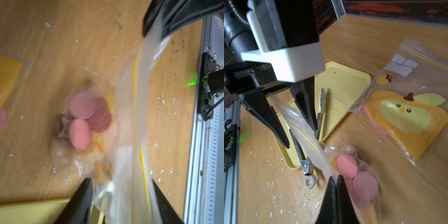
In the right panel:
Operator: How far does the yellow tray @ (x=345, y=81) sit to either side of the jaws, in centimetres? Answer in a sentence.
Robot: I need to move sideways to line up with the yellow tray @ (x=345, y=81), and the move is 3.5 centimetres to the right.
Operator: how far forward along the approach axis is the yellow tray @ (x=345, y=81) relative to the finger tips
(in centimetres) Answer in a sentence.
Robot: For the fingertips to be even with the yellow tray @ (x=345, y=81), the arm must advance 31.9 centimetres.
